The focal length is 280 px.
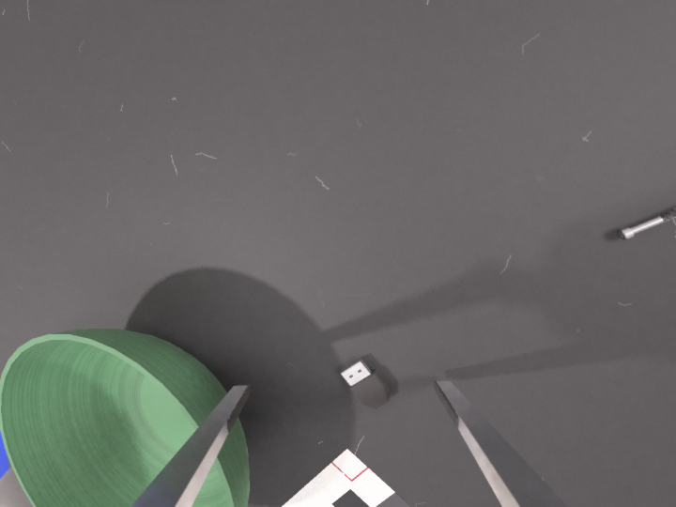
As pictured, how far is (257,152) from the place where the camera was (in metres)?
0.15

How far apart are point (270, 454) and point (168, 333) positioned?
0.11 metres

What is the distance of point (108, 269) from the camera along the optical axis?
19.3 cm

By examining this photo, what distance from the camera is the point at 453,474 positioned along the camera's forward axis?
0.502ft

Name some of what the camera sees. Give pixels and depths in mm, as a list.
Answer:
- plug [366,384]: 148 mm
- bowl [110,419]: 204 mm
- bolt [645,225]: 107 mm

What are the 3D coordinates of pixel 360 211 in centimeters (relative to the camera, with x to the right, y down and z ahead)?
(1.1, -2.1, 13.9)

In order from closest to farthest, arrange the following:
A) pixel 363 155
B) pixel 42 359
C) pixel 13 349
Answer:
1. pixel 363 155
2. pixel 42 359
3. pixel 13 349

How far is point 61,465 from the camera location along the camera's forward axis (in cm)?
18.8

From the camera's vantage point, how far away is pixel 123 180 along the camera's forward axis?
0.17 meters

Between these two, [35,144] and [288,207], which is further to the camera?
[35,144]

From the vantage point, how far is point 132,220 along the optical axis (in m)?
0.18

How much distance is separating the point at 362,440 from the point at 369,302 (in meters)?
0.09

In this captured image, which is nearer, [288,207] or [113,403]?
[288,207]

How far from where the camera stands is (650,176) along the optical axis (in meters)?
0.11

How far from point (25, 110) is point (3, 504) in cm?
26.6

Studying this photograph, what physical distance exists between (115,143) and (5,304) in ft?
0.62

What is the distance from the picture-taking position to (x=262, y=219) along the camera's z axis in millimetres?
155

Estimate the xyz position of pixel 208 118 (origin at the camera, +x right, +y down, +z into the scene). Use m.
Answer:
(-0.070, -0.073, 0.152)
